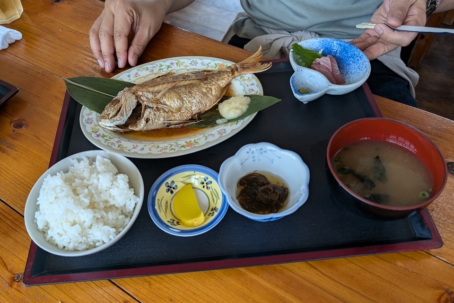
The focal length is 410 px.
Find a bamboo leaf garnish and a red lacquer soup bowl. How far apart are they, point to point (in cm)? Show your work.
Bamboo leaf garnish: at (111, 88), depth ≈ 52.9 cm
Red lacquer soup bowl: at (393, 138), depth ≈ 40.1 cm
Offset across the image ≈ 32.2 cm
Depth offset = 52.9 − 40.1 = 12.8 cm
Distance = √(offset across the image² + depth offset²) = √(32.2² + 12.8²) = 34.7 cm
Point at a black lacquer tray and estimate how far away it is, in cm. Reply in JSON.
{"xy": [239, 230], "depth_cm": 39.7}
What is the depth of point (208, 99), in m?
0.515
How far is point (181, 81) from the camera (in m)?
0.514
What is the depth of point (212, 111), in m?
0.518
